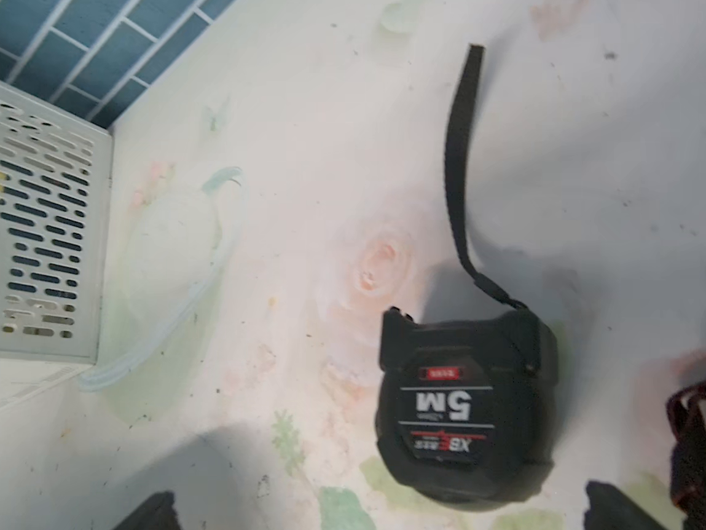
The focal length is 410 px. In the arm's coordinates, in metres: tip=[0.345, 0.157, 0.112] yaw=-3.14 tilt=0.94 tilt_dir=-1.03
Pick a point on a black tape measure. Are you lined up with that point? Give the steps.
Black tape measure: at (465, 409)
Going straight down, the gripper lands at: (471, 475)
Offset right in the picture ~ -0.002 m
Offset up in the picture ~ 0.020 m
Picture right, in the arm's axes = (cos(yaw), sin(yaw)) = (cos(-3.14), sin(-3.14)) = (-1.000, -0.002)
Picture up, in the arm's axes = (-sin(yaw), cos(yaw)) = (0.002, -1.000)
Move = offset right * picture right + offset up * picture up = -0.002 * (-1.000, -0.002) + 0.020 * (0.002, -1.000) = (0.002, -0.020) m
Goal = tip + move = (0.345, 0.157) + (0.002, -0.020) = (0.347, 0.137) m
Length of the move = sqrt(0.002**2 + (-0.020)**2) = 0.02010 m
Lined up (within 0.02 m)? 0.02010 >= 0.02, so no
